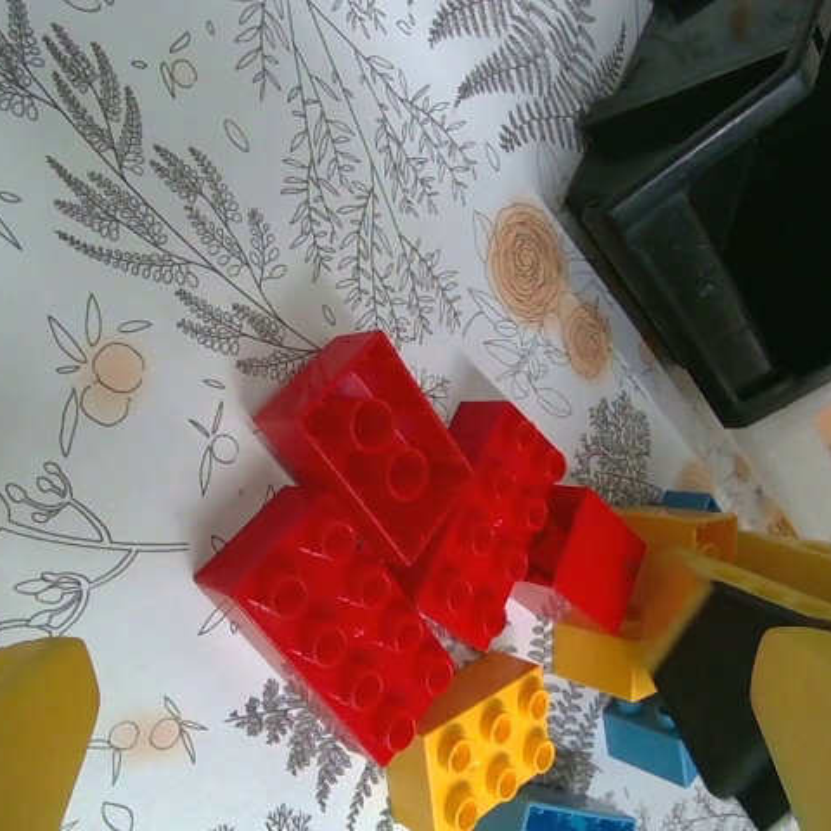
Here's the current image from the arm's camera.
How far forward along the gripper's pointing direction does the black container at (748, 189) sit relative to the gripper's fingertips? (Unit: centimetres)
Around 27.4 cm
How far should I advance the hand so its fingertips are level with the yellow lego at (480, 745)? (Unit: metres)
Around 0.056 m
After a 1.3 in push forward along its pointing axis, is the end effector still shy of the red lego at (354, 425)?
Yes
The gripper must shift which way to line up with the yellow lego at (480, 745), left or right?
Right
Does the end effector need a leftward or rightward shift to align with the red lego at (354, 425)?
Left
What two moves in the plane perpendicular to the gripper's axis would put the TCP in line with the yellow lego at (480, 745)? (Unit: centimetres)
1.7 cm to the right / 8.8 cm down
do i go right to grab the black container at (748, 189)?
Yes
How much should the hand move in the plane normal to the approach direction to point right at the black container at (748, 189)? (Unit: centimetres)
16.2 cm to the right / 2.9 cm up
